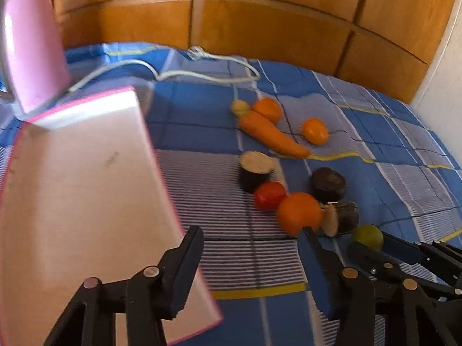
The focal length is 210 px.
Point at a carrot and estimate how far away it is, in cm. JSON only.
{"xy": [252, 123], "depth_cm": 25.9}
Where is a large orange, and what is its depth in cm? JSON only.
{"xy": [299, 211], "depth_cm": 16.7}
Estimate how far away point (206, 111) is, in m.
0.29
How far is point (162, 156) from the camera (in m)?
0.22
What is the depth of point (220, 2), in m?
0.35
